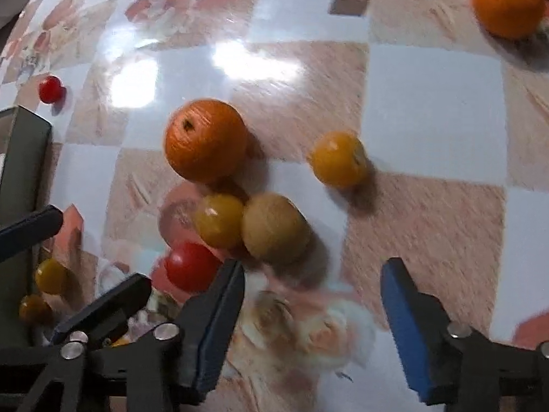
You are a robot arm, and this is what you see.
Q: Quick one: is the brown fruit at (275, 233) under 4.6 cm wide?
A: Yes
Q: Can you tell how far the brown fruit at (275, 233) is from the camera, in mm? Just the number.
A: 115
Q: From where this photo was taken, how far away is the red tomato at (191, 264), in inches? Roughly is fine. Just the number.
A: 5
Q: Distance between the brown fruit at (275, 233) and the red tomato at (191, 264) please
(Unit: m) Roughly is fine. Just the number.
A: 0.04
